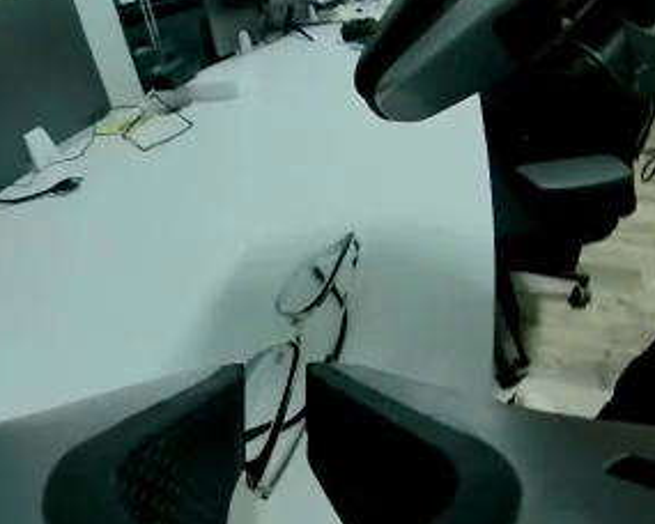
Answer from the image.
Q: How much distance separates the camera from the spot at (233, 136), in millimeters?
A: 428 mm
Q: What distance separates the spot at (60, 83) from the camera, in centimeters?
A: 40.7 cm
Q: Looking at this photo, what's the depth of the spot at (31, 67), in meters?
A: 0.350 m
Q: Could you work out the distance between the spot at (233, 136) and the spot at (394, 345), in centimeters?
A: 35.0 cm
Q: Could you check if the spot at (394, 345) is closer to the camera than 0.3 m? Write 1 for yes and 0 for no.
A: 1
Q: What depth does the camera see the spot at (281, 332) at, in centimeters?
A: 21.8 cm
